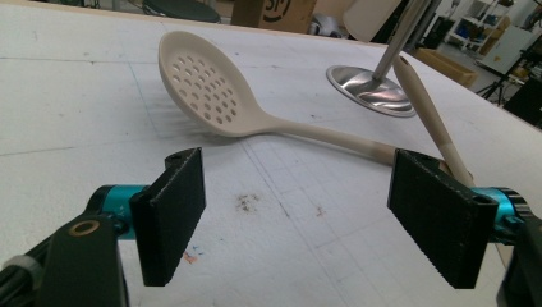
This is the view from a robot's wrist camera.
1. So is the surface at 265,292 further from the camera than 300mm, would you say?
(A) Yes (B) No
B
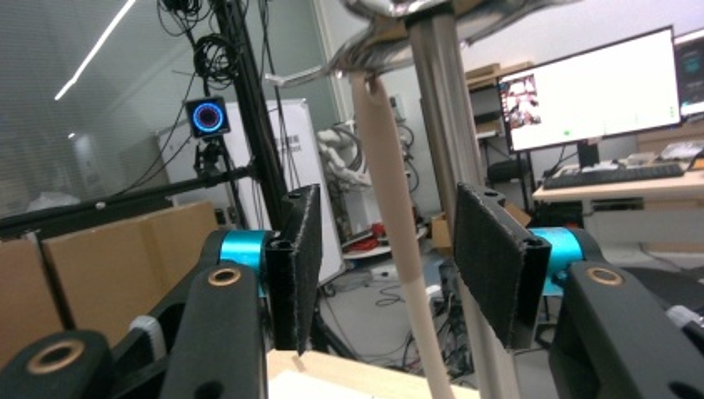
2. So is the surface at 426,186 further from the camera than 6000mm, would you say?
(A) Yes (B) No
B
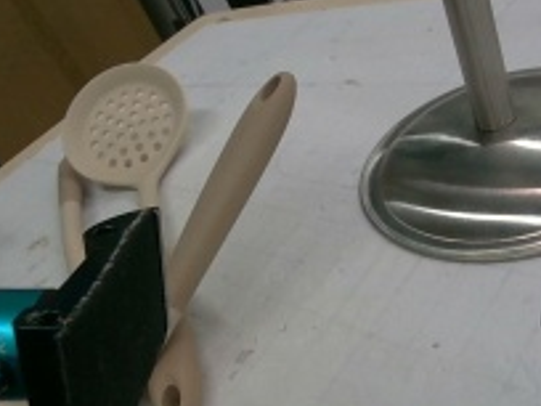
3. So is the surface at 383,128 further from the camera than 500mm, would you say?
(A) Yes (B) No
B
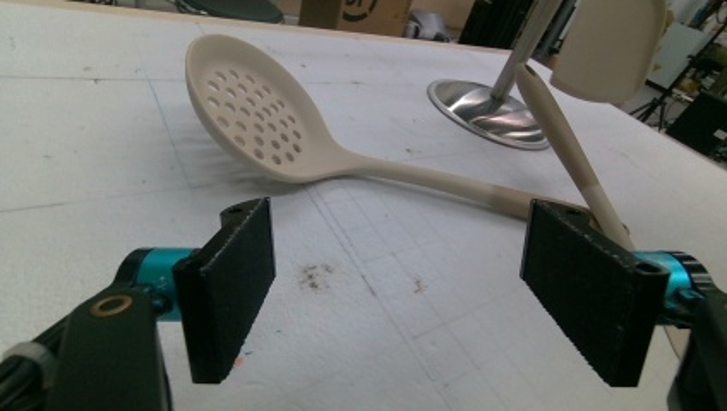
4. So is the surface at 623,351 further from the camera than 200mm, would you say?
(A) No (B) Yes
A
